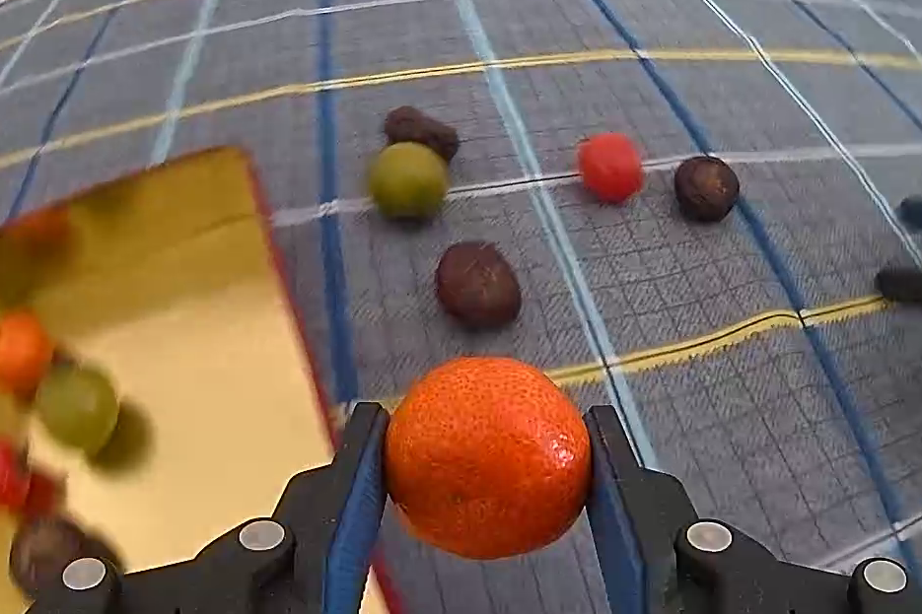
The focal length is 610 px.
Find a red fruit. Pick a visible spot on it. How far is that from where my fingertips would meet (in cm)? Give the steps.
Where the fingertips would meet: pixel (481, 421), depth ≈ 13.1 cm
Red fruit: pixel (607, 158), depth ≈ 28.3 cm
Ahead = object depth - fingertip depth = 28.3 - 13.1 = 15.2 cm
Right of the fingertips ≈ 6.0 cm
Down from the fingertips ≈ -8.5 cm
Total distance = √(ahead² + right² + down²) = √(15.2² + 6.0² + (-8.5)²) = 18.4 cm
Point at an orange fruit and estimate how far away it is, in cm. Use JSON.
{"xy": [487, 450], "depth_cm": 9.4}
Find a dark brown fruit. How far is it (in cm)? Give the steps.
Position in the image: (476, 282)
Edges: (477, 241), (477, 328)
Apparent span = 328 - 241 = 87 px
True span ≈ 3.5 cm
Depth = focal length × true span / apparent span = 610 × 3.5 / 87 = 24.5 cm
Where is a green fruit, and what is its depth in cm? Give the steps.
Position in the image: (405, 175)
Edges: (367, 180), (447, 180)
Apparent span = 447 - 367 = 80 px
True span ≈ 3.6 cm
Depth = focal length × true span / apparent span = 610 × 3.6 / 80 = 27.4 cm
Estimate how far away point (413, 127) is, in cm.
28.6
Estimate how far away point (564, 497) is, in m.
0.10
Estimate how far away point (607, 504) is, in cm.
8.7
